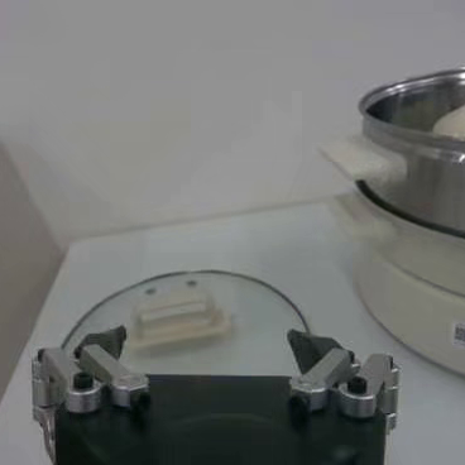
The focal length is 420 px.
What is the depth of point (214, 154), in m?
0.68
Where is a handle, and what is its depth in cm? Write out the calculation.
Position in the image: (365, 162)
Endpoints: (326, 156), (404, 159)
Span in the image = sqrt((404 - 326)^2 + (159 - 156)^2) = 78 px
Actual span ≈ 6.5 cm
Depth = focal length * actual span / span in the image = 420 * 6.5 / 78 = 35.0 cm
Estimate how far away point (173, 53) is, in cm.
60.4
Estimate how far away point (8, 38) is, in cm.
58.9
